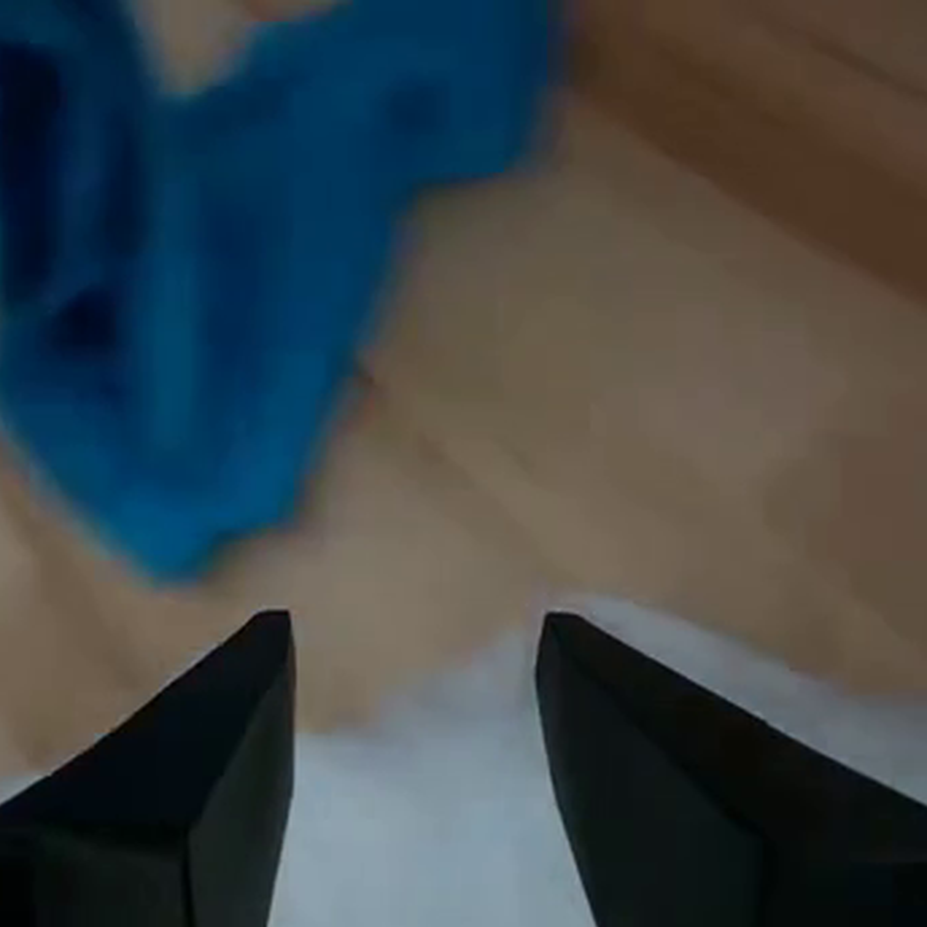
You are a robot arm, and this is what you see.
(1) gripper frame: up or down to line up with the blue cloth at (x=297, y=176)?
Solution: up
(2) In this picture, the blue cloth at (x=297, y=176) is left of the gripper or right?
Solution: left
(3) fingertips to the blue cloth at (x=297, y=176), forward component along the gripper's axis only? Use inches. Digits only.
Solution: 8.8
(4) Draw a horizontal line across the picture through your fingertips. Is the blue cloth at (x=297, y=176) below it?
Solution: no
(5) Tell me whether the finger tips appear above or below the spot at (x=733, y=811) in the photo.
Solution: above
